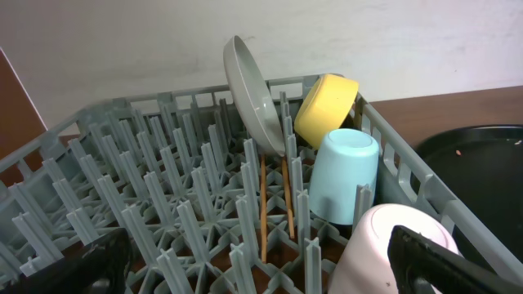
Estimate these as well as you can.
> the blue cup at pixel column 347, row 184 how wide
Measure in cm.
6.5 cm
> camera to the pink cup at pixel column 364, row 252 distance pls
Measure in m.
0.162 m
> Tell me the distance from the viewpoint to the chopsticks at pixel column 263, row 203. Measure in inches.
12.7 in
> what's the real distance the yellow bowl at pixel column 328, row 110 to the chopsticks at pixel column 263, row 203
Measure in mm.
150 mm
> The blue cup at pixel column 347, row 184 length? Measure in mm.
101 mm
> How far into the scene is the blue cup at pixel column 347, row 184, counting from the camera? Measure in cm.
26.1 cm
